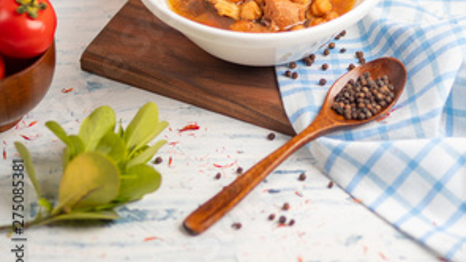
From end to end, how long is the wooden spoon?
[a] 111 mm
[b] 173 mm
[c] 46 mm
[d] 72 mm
b
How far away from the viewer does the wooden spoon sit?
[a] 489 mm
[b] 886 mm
b
